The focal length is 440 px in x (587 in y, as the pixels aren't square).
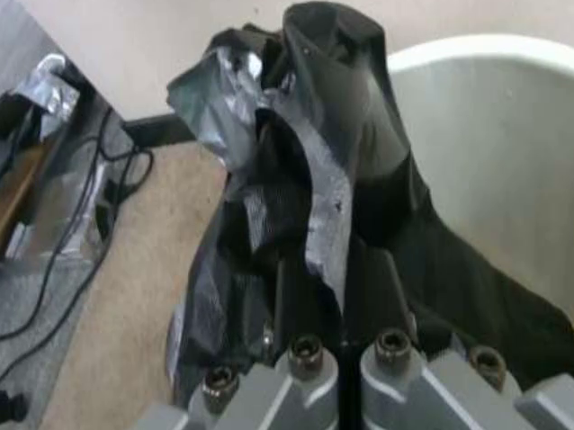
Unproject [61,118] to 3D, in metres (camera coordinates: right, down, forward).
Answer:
(-0.458, -0.148, 0.890)

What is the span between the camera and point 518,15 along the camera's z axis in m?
0.456

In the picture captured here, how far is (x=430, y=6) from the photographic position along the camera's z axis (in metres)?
0.475

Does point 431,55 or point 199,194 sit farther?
point 199,194

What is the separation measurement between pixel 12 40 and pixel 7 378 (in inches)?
41.52

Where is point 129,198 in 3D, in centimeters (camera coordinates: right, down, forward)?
(-28.5, -2.3, 79.5)

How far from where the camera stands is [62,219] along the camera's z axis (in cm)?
82.3

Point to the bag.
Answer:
[306, 177]

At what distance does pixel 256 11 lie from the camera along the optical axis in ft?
1.777

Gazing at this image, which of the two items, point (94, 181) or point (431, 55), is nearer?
point (431, 55)

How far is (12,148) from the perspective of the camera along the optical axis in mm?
830

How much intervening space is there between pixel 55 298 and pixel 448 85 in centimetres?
75.0

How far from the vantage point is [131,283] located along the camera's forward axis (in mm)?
701

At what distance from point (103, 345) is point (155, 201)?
0.193 metres

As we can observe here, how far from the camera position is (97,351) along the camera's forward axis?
0.677m

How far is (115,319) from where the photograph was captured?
68.7 cm

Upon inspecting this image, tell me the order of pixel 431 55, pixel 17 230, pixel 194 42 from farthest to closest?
pixel 17 230 → pixel 194 42 → pixel 431 55

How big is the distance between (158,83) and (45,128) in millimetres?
348
